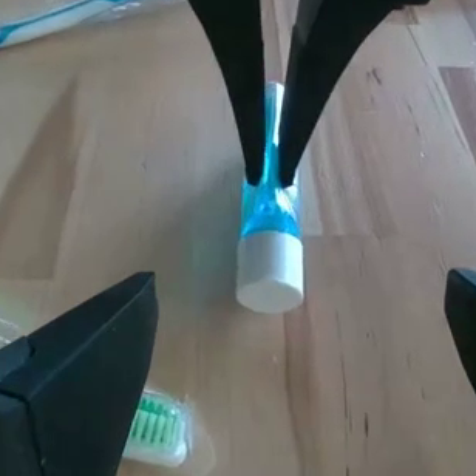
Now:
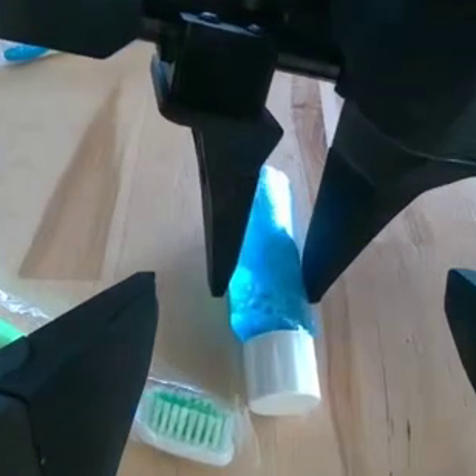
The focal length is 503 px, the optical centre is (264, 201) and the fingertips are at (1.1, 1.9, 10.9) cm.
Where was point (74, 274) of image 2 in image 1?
[26, 273]
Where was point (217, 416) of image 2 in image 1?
[168, 416]
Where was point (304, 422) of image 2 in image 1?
[261, 419]
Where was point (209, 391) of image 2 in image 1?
[160, 391]
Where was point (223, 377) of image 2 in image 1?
[176, 377]
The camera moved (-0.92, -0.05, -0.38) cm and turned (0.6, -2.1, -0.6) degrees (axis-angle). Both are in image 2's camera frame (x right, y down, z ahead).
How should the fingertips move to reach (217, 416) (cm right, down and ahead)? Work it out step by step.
Match in image 1: (168, 416)
Lens distortion: small
With the camera's turn undone = (168, 416) rotated by (-0.6, 2.1, 0.6) degrees = (184, 420)
Parallax in x = 184 - 217 = -33 px
Pixels from centre = 184 - 264 = -80 px
Depth = (focal length * move right - pixels from centre * move ahead) / parallax = (503 * (-0.92) - (-80) * (-0.38)) / (-33) = (-462.76 - 30.4) / (-33) = -493.16 / (-33) = 14.9 cm
Right of the camera = (x - centre x) * depth / focal length = (217 - 264) * 14.9 / 503 = -1.4 cm
Down from the camera = (y - centre y) * depth / focal length = (416 - 201) * 14.9 / 503 = 6.4 cm
From the fingertips = (right, down, depth) - fingertips = (-1.4, 6.4, 14.9) - (1.1, 1.9, 10.9) = (-2.5, 4.5, 4.0) cm
Between the fingers? no
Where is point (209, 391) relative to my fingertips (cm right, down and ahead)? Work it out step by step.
Match in image 1: (160, 391)
Lens distortion: small
With the camera's turn undone = (160, 391) rotated by (-0.6, 2.1, 0.6) degrees = (177, 395)
Parallax in x = 177 - 209 = -32 px
Pixels from centre = 177 - 264 = -87 px
Depth = (focal length * move right - pixels from centre * move ahead) / parallax = (503 * (-0.92) - (-87) * (-0.38)) / (-32) = (-462.76 - 33.06) / (-32) = -495.82 / (-32) = 15.5 cm
Right of the camera = (x - centre x) * depth / focal length = (209 - 264) * 15.5 / 503 = -1.7 cm
Down from the camera = (y - centre y) * depth / focal length = (391 - 201) * 15.5 / 503 = 5.9 cm
From the fingertips = (right, down, depth) - fingertips = (-1.7, 5.9, 15.5) - (1.1, 1.9, 10.9) = (-2.8, 4.0, 4.6) cm
Between the fingers? no
